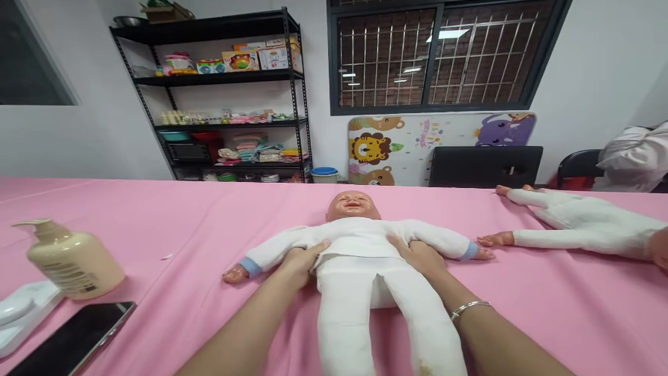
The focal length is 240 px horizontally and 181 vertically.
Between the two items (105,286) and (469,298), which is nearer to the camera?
(469,298)

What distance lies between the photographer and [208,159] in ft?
7.991

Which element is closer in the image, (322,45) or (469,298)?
(469,298)

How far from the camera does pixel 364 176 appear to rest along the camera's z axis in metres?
2.403

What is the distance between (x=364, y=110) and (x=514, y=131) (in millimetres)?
1443

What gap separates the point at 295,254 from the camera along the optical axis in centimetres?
38.4

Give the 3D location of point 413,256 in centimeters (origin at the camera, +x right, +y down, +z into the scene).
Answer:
(12.7, 14.7, 38.4)

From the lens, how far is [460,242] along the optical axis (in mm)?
429

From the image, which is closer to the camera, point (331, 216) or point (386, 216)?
point (331, 216)

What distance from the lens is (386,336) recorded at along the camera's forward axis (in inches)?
11.39

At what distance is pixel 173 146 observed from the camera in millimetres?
2432

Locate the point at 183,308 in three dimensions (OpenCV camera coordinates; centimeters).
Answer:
(-21.9, 23.2, 33.3)

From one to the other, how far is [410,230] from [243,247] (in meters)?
0.339

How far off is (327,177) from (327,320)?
6.438 feet

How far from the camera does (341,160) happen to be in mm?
2322

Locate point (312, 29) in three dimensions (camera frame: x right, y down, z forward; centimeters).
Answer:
(-17.5, -166.7, 194.7)

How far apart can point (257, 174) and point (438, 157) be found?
1.832m

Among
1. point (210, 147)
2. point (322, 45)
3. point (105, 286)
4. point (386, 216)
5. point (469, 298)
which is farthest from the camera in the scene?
point (210, 147)

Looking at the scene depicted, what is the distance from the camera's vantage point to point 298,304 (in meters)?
0.335

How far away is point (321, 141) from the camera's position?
2319 mm

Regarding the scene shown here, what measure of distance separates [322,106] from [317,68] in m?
0.395

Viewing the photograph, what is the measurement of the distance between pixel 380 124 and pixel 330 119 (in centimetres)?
46.4

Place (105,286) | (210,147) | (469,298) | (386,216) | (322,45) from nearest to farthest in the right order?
(469,298)
(105,286)
(386,216)
(322,45)
(210,147)
